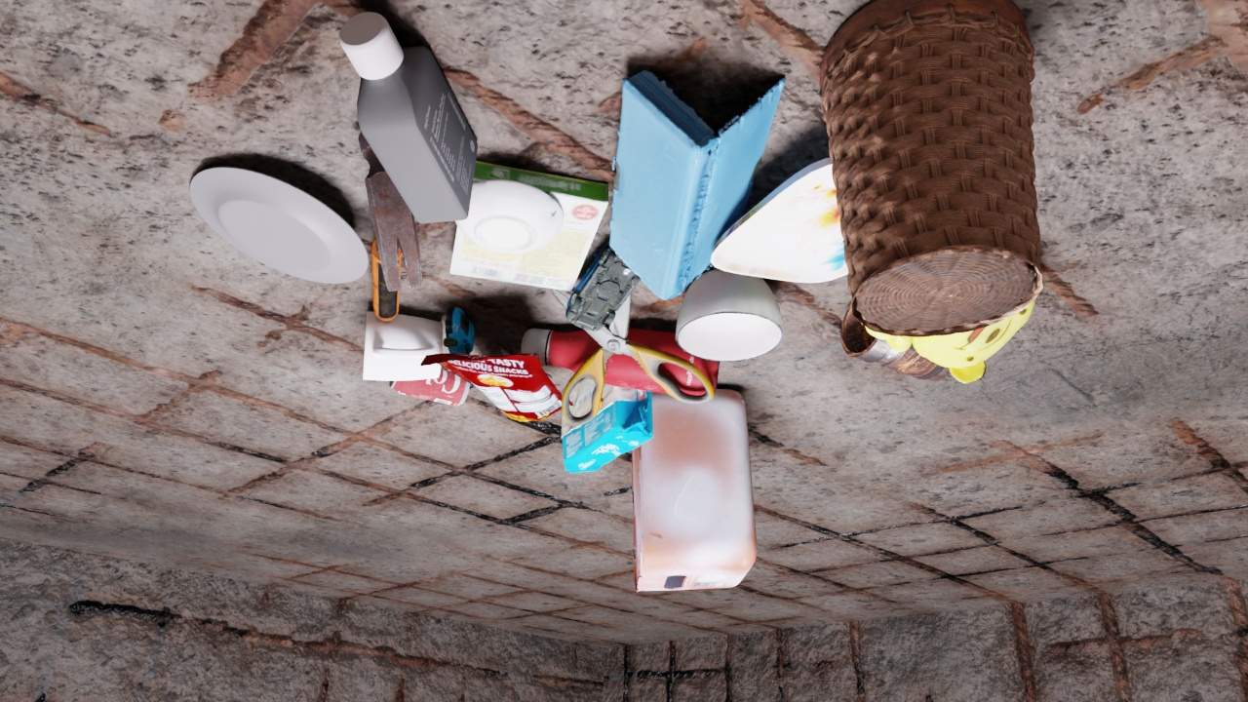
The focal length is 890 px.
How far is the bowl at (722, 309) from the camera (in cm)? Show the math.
Edges: (676, 321), (781, 320)
Actual size across the view ≈ 11.4 cm
Apparent size = √((781 − 676)² + (321 − 320)²) = 105 px
Distance from the camera = focal length × actual size / apparent size = 890 × 11.4 / 105 = 96.6 cm
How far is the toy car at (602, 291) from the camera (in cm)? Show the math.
Edges: (620, 259), (577, 326)
Actual size across the view ≈ 8.4 cm
Apparent size = √((620 − 577)² + (326 − 259)²) = 80 px
Distance from the camera = focal length × actual size / apparent size = 890 × 8.4 / 80 = 93.5 cm
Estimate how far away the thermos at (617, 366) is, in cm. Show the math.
Edges: (521, 341), (718, 373)
Actual size across the view ≈ 23.9 cm
Apparent size = √((718 − 521)² + (373 − 341)²) = 200 px
Distance from the camera = focal length × actual size / apparent size = 890 × 23.9 / 200 = 106.4 cm
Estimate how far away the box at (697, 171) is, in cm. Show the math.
Edges: (660, 80), (660, 299)
Actual size across the view ≈ 19.3 cm
Apparent size = 299 − 80 = 219 px
Distance from the camera = focal length × actual size / apparent size = 890 × 19.3 / 219 = 78.4 cm
